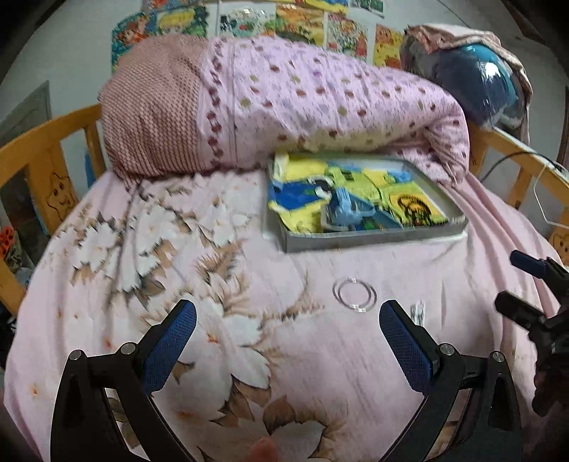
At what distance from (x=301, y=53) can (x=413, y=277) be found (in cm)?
50.6

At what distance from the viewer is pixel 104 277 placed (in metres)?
0.193

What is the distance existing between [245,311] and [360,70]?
0.539 m

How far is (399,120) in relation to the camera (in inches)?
14.27

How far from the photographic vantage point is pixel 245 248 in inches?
10.76

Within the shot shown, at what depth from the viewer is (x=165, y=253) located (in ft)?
0.824

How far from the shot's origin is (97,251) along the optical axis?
0.773ft

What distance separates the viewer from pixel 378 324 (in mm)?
198

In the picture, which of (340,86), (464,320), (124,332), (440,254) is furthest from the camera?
(340,86)

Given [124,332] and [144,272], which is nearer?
[124,332]

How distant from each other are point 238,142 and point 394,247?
1.021ft

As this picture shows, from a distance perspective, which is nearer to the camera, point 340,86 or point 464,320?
point 464,320

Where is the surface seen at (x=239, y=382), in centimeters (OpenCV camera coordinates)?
(-3.8, 11.8, 15.0)

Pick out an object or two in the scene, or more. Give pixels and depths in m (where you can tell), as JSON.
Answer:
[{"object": "rolled pink dotted quilt", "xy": [285, 103], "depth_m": 0.333}, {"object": "blue shiny bag", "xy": [480, 82]}, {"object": "shallow grey tray", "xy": [373, 239], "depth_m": 0.275}, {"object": "clear bangle", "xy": [355, 295]}]

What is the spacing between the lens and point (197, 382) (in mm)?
145

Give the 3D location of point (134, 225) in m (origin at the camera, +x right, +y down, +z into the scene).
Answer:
(-0.229, -0.022, 0.273)

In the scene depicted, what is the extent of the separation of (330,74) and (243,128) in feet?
0.763

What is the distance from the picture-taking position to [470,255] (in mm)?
275
